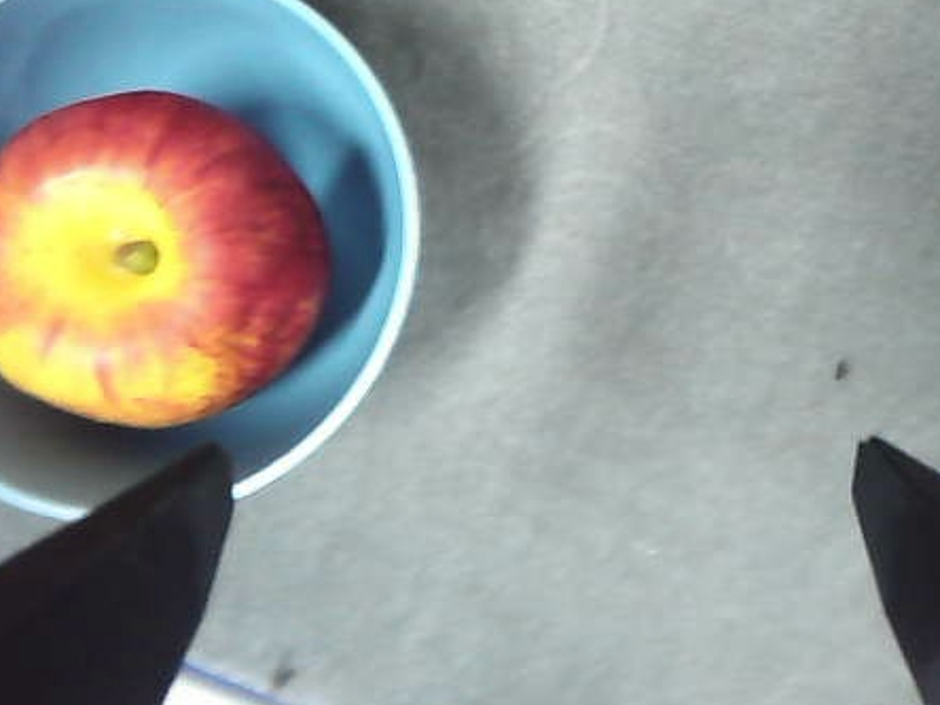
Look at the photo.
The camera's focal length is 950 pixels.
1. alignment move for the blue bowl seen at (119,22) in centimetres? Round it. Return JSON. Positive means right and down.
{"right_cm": -10, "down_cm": -4}
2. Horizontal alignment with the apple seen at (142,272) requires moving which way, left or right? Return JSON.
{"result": "left"}
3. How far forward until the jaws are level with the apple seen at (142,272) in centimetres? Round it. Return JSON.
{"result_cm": 7}
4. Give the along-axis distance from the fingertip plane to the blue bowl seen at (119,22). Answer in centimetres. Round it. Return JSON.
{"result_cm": 13}
